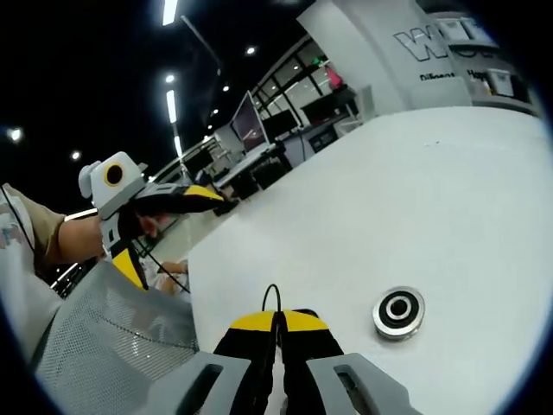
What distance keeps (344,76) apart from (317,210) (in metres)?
2.368

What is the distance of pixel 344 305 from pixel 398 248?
84mm

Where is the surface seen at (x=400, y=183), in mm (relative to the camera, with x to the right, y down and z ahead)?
(199, -59, 247)

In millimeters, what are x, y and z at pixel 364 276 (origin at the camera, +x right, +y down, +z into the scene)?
(85, 56, 161)

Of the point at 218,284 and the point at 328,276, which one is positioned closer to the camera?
the point at 328,276

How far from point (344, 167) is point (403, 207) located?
0.249 metres

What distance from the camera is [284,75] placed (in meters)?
2.806

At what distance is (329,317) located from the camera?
144 mm

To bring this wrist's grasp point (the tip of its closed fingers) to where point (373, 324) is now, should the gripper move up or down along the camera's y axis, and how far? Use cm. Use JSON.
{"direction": "down", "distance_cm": 2.3}

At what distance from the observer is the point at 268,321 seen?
8.5 centimetres

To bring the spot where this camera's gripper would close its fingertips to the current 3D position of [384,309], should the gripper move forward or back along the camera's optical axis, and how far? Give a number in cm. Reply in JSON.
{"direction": "back", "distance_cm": 1.9}

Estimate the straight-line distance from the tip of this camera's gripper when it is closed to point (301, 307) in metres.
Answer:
0.056

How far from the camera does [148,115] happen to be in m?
2.057

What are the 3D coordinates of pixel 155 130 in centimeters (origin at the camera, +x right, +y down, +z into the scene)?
(-233.5, -168.1, 257.6)

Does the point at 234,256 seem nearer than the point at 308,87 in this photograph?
Yes

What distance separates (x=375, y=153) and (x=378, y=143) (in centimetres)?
8.9

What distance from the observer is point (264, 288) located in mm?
221

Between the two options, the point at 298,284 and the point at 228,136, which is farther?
the point at 228,136

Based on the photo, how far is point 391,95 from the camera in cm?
136.9

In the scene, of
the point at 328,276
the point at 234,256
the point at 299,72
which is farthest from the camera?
the point at 299,72

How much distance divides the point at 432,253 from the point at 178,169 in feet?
15.591

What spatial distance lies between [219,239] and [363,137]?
0.613 metres

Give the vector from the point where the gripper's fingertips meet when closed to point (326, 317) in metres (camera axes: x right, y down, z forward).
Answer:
(0.039, 0.028, 0.021)

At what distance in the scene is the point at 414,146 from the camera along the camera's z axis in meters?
0.321

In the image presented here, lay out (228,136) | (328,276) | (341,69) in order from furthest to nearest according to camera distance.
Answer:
1. (228,136)
2. (341,69)
3. (328,276)

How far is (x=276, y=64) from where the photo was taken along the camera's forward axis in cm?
269.0

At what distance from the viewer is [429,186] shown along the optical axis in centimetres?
20.0
